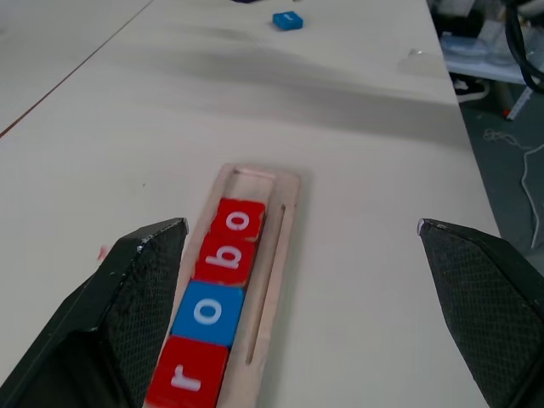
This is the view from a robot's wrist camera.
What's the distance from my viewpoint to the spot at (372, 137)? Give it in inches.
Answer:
11.1
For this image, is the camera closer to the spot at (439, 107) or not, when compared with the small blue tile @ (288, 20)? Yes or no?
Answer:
Yes.
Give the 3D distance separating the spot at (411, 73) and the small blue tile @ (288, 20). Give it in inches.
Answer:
6.0
